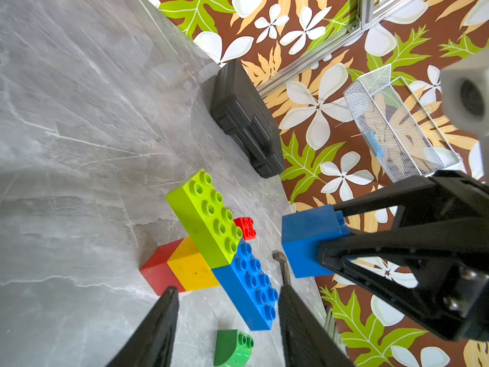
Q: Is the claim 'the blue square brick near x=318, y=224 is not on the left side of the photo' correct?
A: yes
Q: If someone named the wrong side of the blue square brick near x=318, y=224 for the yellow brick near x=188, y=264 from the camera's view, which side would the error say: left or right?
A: right
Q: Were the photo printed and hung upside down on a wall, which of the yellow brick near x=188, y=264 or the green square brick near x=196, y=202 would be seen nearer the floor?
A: the green square brick
